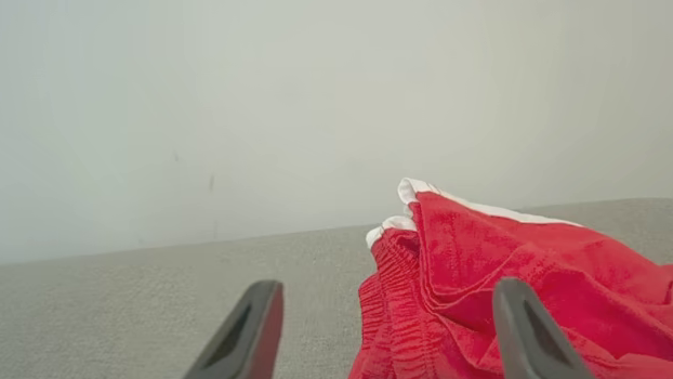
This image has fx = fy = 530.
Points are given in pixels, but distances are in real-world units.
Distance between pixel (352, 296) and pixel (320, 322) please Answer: 3.2 cm
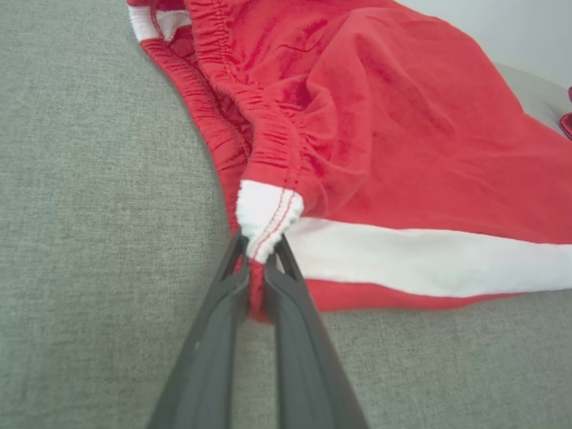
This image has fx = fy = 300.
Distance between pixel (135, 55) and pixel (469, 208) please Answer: 20.3 cm
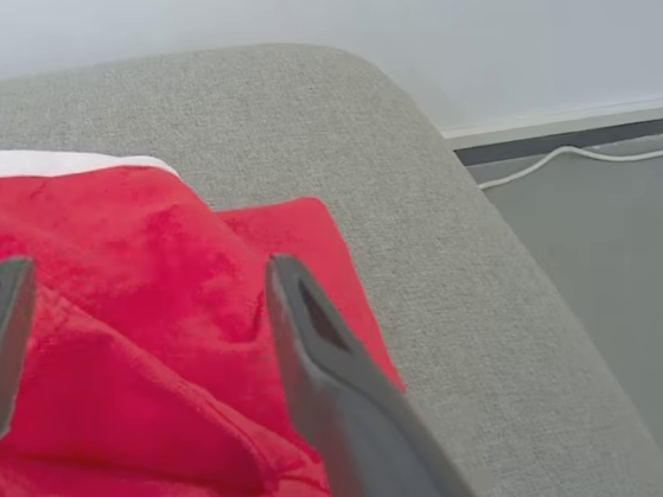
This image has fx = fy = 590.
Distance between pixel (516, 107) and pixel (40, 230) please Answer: 71.8 cm
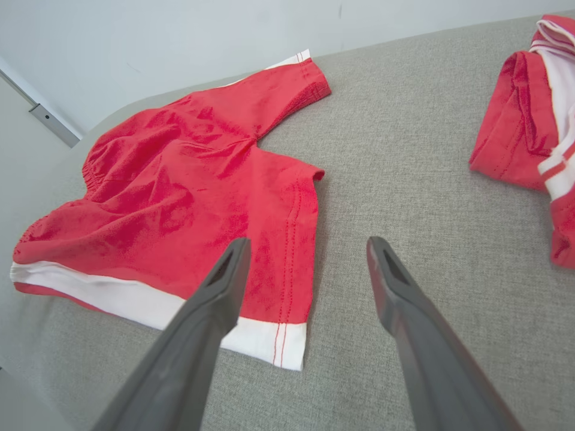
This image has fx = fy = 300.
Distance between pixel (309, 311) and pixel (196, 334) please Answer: 10.3 cm
